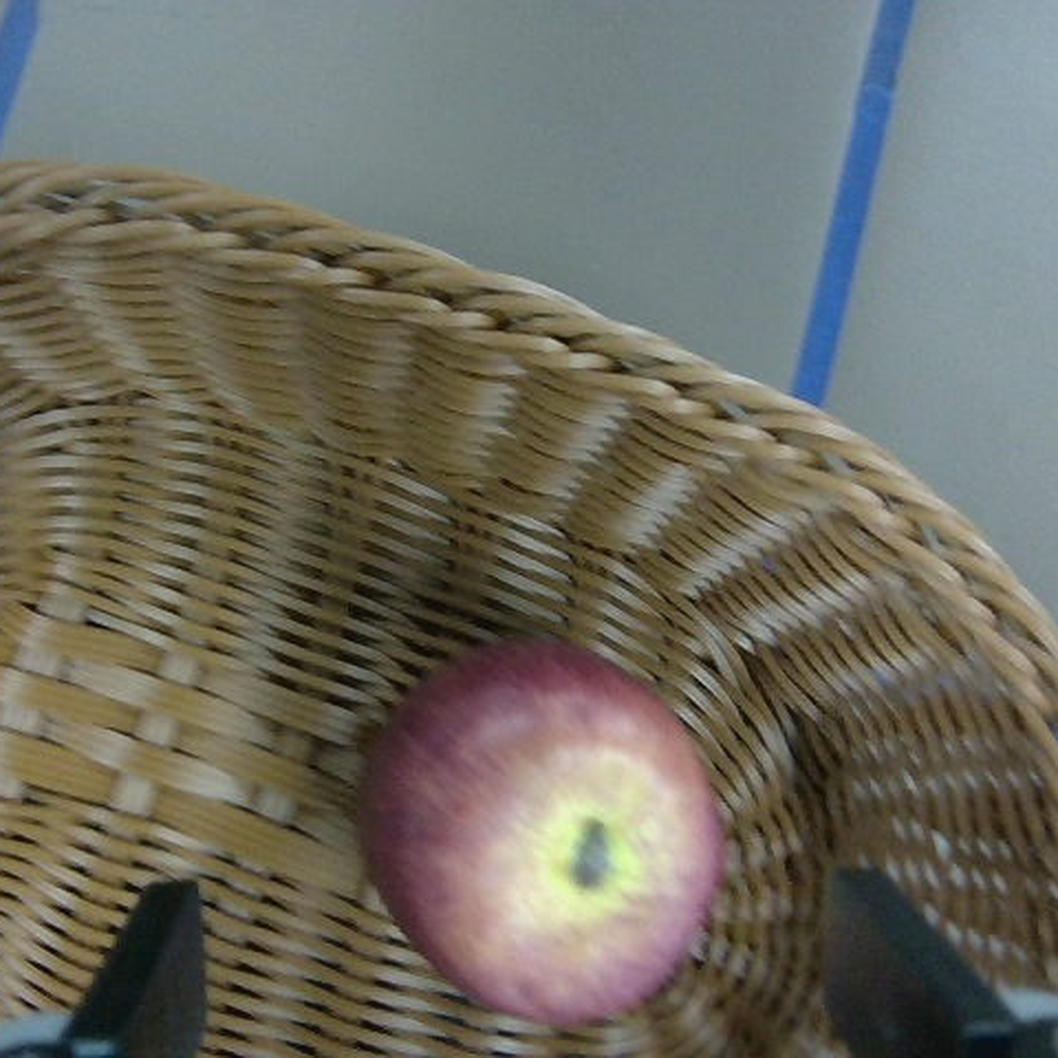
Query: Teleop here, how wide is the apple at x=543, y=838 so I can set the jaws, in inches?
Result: Probably around 3.1 in.
